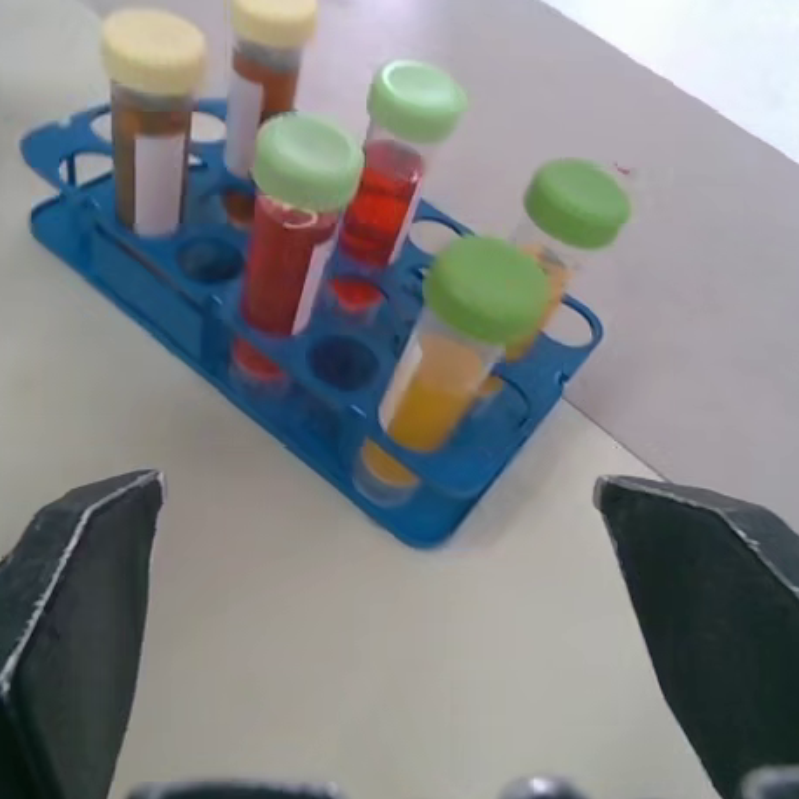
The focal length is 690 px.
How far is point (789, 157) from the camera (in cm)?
56.2
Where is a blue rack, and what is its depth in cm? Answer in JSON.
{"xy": [177, 283], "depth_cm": 27.0}
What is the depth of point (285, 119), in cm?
21.5
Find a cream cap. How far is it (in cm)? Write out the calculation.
Position in the image: (154, 51)
Edge pixels: (102, 52), (204, 52)
Apparent size = 204 - 102 = 102 px
Physical size: about 3.4 cm
Depth = focal length * physical size / apparent size = 690 * 3.4 / 102 = 23.0 cm
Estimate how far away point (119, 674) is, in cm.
7.7
